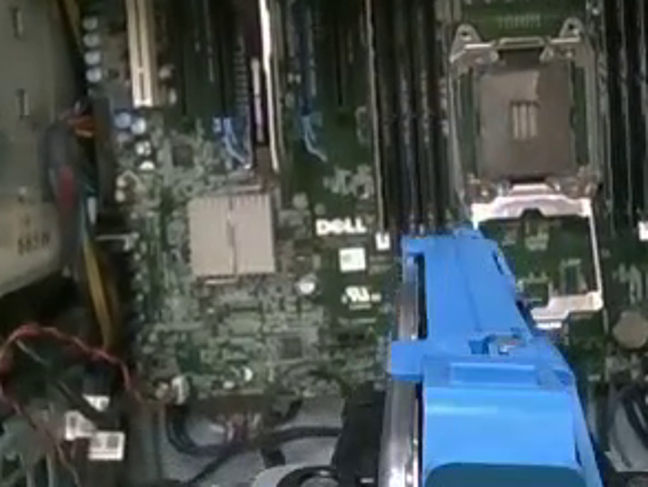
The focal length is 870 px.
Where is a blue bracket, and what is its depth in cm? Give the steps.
Location: (507, 443)
Opposite edges: (420, 452), (590, 434)
Apparent size = √((590 - 420)² + (452 - 434)²) = 171 px
True size ≈ 1.9 cm
Distance from the camera = focal length × true size / apparent size = 870 × 1.9 / 171 = 9.7 cm
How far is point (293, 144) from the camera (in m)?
0.461
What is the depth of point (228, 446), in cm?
47.4
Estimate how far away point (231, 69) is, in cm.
45.9
